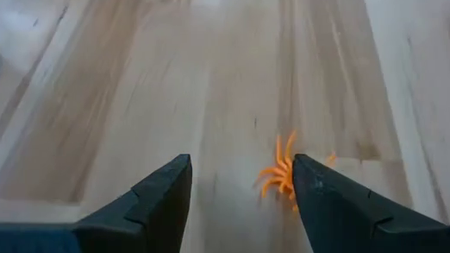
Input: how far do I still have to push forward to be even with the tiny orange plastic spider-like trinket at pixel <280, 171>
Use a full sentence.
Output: The approach depth from the fingertips to the tiny orange plastic spider-like trinket at pixel <280, 171> is about 7 mm.
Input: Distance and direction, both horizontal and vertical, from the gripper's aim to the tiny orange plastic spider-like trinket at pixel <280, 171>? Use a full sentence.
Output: You point straight at the tiny orange plastic spider-like trinket at pixel <280, 171> after moving 15 mm right and 5 mm down.
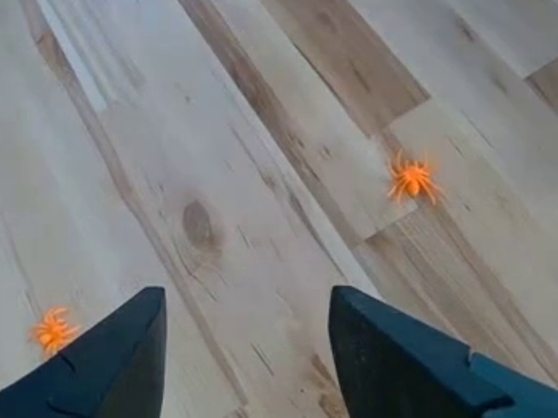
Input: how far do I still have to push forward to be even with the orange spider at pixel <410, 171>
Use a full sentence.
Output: The approach depth from the fingertips to the orange spider at pixel <410, 171> is about 185 mm.
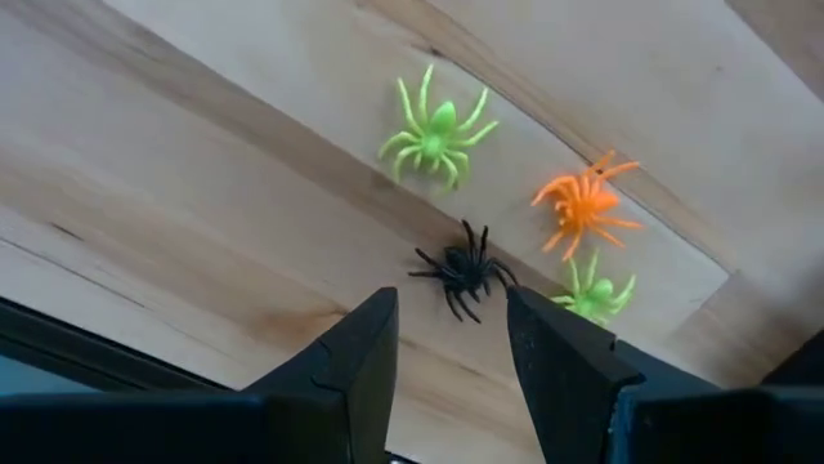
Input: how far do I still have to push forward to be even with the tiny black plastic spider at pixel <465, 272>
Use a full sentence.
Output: The approach depth from the fingertips to the tiny black plastic spider at pixel <465, 272> is about 26 mm.
